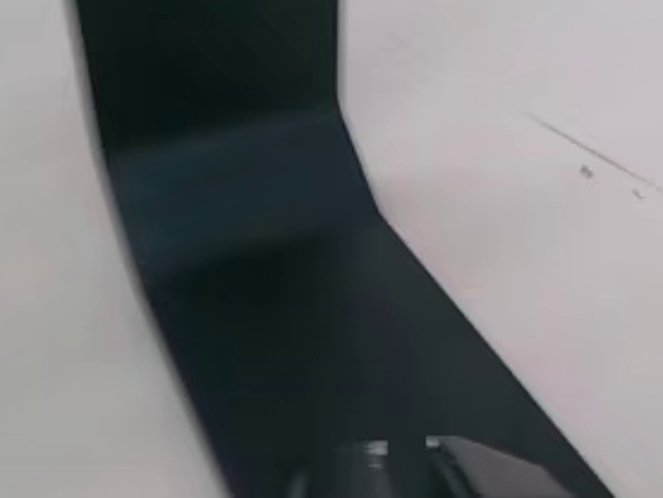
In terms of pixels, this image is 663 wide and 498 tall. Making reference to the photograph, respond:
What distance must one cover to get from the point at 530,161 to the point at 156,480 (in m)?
0.113

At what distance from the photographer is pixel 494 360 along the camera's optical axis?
16.8cm

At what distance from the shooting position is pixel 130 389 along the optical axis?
6.54 inches

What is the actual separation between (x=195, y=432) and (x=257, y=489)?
0.019 metres

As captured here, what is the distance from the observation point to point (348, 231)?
0.622 feet

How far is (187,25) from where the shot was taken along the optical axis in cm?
17.2

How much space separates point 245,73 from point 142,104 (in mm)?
20

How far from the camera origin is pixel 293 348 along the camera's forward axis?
0.169 meters

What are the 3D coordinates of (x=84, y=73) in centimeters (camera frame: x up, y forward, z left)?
(3.0, 16.9, 4.3)

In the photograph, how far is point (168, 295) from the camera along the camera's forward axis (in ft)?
0.585

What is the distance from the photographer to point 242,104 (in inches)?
7.34

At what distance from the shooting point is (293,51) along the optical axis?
184 millimetres

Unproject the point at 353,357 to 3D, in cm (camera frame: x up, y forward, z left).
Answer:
(-1.9, 16.7, -0.4)

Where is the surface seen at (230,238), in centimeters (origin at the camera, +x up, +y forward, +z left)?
(0.2, 18.5, 2.0)

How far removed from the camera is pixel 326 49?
187 mm

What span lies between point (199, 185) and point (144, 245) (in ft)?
0.051
